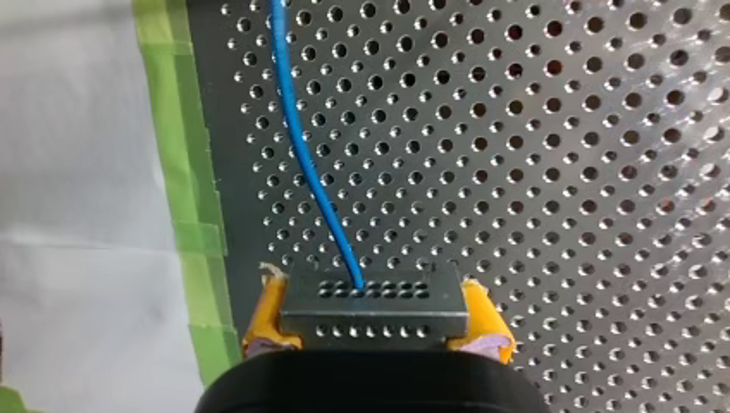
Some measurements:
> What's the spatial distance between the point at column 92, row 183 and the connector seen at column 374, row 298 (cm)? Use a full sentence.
Between the point at column 92, row 183 and the connector seen at column 374, row 298, the distance is 37.0 cm.
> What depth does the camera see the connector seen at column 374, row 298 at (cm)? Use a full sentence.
Seen from the camera, the connector seen at column 374, row 298 lies at a depth of 11.2 cm.
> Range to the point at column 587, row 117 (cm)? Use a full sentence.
The point at column 587, row 117 appears at a camera distance of 28.5 cm.
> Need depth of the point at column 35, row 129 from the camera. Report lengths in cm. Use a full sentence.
The distance between the lens and the point at column 35, row 129 is 40.7 cm.
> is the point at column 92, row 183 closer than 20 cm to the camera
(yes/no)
no
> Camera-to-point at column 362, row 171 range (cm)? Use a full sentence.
The point at column 362, row 171 sits 33.4 cm from the camera.
